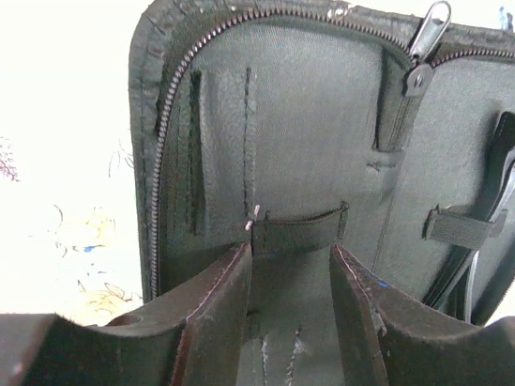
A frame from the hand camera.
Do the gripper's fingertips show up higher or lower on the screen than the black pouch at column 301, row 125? lower
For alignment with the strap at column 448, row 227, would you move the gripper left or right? right
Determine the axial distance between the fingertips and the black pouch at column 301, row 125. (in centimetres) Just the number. 3.1
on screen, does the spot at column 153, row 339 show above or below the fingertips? below
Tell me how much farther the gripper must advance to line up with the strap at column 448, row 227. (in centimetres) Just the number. 2.9
